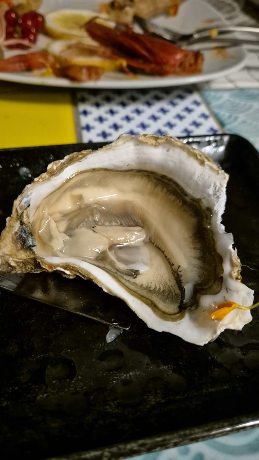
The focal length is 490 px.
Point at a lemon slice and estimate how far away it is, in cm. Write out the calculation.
Pixel: (82, 54)
Edges: (47, 45), (126, 65)
Size in pixels = √((126 - 47)² + (65 - 45)²) = 81 px
Real size ≈ 6.0 cm
Depth = focal length · real size / size in pixels = 490 · 6.0 / 81 = 36.3 cm
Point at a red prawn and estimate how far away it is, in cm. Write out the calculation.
Pixel: (146, 51)
Edges: (85, 30), (201, 69)
Size in pixels = √((201 - 85)² + (69 - 30)²) = 122 px
Real size ≈ 9.1 cm
Depth = focal length · real size / size in pixels = 490 · 9.1 / 122 = 36.5 cm
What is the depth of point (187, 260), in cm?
23.1
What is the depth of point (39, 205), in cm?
23.0
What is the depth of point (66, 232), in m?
0.24
